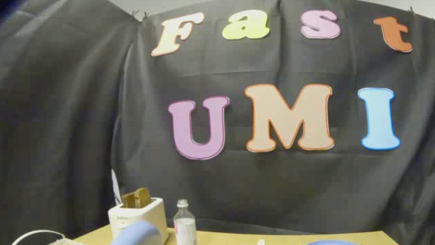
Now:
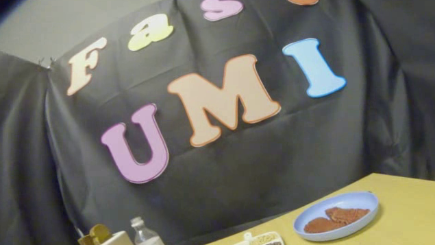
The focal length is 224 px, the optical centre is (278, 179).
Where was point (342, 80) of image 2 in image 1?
[397, 141]
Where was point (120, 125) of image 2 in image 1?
[191, 103]
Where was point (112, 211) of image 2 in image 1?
[153, 172]
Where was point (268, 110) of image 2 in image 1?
[322, 143]
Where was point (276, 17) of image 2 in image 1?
[366, 55]
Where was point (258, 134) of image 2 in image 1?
[306, 160]
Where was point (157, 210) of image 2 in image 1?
[192, 184]
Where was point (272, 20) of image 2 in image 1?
[361, 56]
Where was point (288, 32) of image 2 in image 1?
[370, 75]
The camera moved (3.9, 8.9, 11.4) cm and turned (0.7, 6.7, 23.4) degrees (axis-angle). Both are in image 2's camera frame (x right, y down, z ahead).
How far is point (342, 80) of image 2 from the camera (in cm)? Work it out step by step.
Match in image 1: (397, 141)
Lens distortion: too large to triangulate
Depth by eye: about 74.9 cm
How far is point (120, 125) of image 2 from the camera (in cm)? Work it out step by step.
Match in image 1: (191, 103)
Lens distortion: too large to triangulate
Depth by eye: about 73.4 cm
